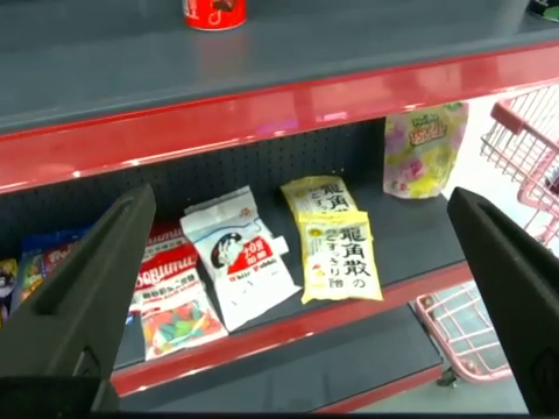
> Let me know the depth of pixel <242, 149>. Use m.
About 0.719m from the camera.
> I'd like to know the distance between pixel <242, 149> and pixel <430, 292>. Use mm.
~435mm
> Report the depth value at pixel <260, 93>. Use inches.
That's 12.1in.
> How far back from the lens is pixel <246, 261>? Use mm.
Somewhere near 644mm.
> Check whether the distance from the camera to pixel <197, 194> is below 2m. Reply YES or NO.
YES
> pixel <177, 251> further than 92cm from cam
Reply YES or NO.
NO
